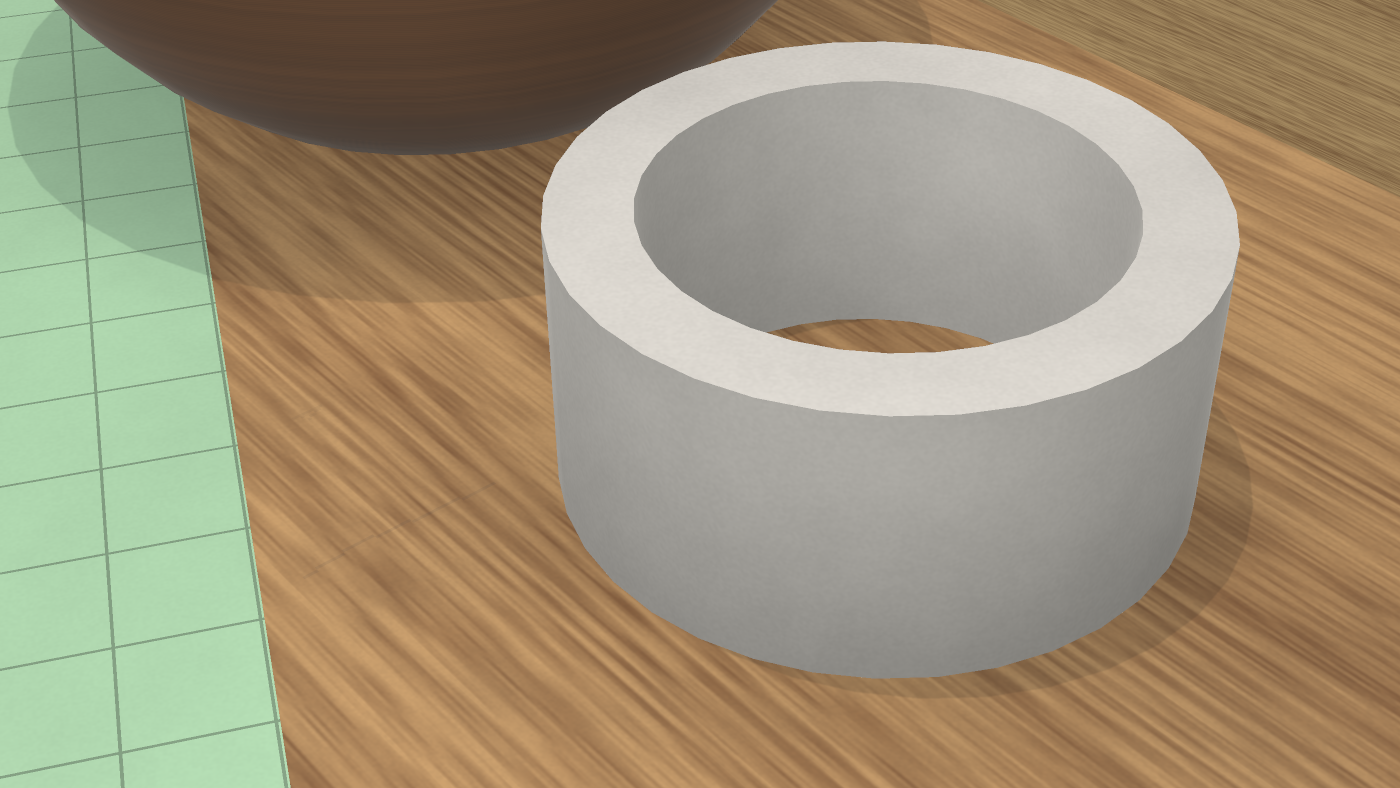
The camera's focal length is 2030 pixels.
The z-distance from the camera to the spot at pixel (x=1051, y=332) is 27.8 cm.
The 3D distance between the spot at pixel (x=1002, y=189) and the spot at pixel (x=1051, y=332) comes to 6.6 cm.
The straight-line distance between the spot at pixel (x=577, y=51) and the spot at pixel (x=499, y=54) is 1.5 cm.
Taking depth into account, the spot at pixel (x=776, y=537) and the spot at pixel (x=619, y=379) are 3.1 cm apart.
The camera sees the spot at pixel (x=619, y=379) at a depth of 28.3 cm.
